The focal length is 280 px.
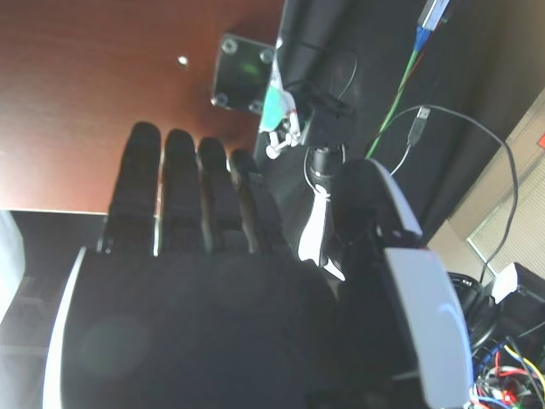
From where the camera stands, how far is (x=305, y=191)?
3.300 feet

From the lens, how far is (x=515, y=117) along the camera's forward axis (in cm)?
93.8

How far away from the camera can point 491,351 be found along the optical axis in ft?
0.926

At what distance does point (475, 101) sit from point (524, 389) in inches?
35.47

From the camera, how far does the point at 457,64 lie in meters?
0.806

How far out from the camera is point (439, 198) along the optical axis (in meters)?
1.164

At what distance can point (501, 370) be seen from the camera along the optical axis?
12.66 inches

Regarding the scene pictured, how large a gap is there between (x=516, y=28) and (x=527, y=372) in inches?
36.65

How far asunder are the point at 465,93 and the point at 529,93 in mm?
247

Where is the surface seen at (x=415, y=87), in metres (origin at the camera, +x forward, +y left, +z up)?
(0.841, -0.434, 0.355)

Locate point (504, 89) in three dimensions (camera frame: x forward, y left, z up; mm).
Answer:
(867, -751, 375)

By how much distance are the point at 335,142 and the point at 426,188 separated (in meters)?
0.908

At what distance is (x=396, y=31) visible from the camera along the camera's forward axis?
72.6 cm

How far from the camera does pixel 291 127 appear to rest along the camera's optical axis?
0.347 m

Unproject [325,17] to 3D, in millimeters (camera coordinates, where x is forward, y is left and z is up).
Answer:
(691, -130, 461)

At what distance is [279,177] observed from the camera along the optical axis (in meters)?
0.961

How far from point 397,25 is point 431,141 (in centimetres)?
42.7
